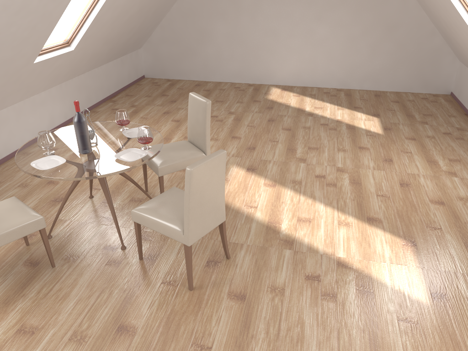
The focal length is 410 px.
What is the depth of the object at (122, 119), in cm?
374.6
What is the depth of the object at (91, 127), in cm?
339.1
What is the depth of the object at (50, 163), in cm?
312.9
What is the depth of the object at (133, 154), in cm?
324.9
